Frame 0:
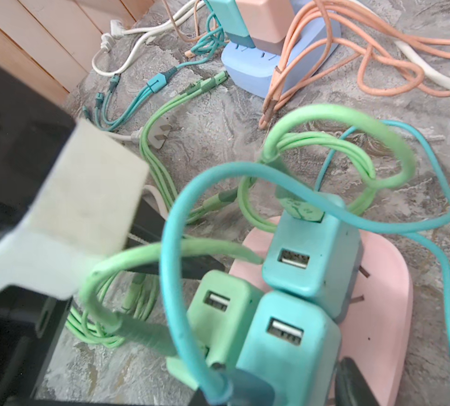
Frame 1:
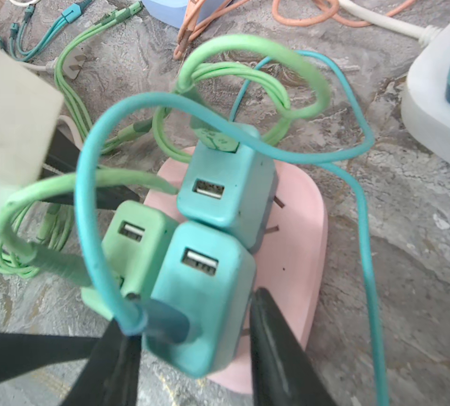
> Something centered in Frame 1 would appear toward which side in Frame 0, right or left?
right
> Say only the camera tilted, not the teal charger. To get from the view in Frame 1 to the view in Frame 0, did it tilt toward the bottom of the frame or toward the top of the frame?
toward the top of the frame
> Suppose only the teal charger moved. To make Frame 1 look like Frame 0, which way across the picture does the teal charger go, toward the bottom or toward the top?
toward the bottom
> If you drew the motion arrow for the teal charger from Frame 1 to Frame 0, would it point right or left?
right
